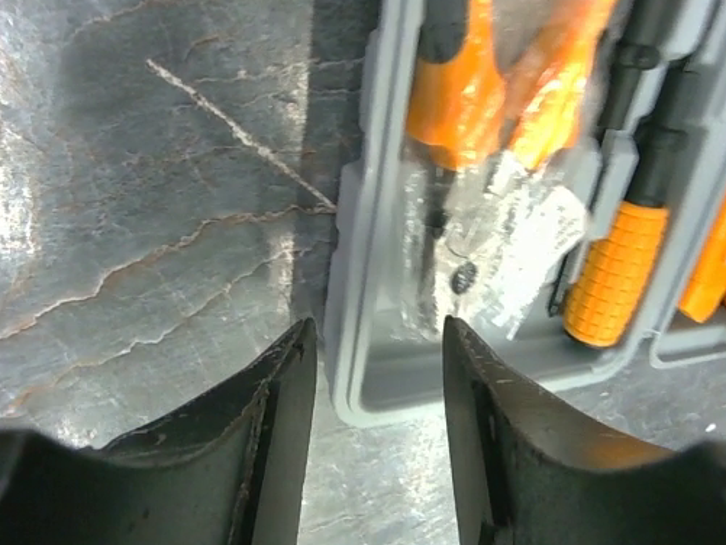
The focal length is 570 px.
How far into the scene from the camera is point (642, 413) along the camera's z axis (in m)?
0.282

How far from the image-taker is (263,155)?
0.478 feet

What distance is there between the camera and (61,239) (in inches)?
5.41

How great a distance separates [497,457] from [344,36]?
106 millimetres

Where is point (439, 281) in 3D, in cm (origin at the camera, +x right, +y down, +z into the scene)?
(2.2, 0.3, 16.0)

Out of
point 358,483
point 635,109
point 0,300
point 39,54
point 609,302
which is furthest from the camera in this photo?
point 358,483

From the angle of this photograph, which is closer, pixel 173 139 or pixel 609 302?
pixel 173 139

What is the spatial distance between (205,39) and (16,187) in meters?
0.053

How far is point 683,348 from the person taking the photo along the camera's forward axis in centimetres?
22.5

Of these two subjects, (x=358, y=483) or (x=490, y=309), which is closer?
(x=490, y=309)

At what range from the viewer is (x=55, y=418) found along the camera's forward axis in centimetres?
16.0

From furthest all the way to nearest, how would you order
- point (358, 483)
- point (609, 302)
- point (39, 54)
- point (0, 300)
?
point (358, 483) > point (609, 302) > point (0, 300) > point (39, 54)

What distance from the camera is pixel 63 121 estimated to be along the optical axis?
0.125 meters

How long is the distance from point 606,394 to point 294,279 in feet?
0.563

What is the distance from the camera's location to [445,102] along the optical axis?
0.129m

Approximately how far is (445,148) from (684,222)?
9.9 centimetres

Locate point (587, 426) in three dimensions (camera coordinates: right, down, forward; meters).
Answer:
(0.032, 0.022, 0.080)

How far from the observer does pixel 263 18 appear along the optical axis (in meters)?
0.129

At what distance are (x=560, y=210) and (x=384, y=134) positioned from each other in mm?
60

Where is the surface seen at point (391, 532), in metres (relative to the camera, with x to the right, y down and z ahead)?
(0.013, 0.113, 0.248)

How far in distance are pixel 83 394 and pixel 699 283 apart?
8.17 inches

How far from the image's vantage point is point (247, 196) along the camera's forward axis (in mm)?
149

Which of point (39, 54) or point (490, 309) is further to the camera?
point (490, 309)
